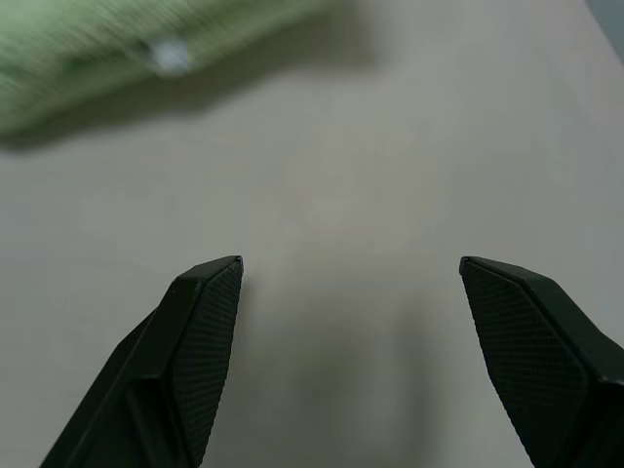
Operator: Does the surface at column 114, row 19 sit beyond the 60 mm mark from the camera?
Robot: Yes
Operator: Guess how far the surface at column 216, row 274 is from the lens. In millimeters, please. Leave out the unit.
Robot: 83
Operator: Which is further into the scene, the surface at column 212, row 411 or the surface at column 205, row 53?
Robot: surface at column 205, row 53
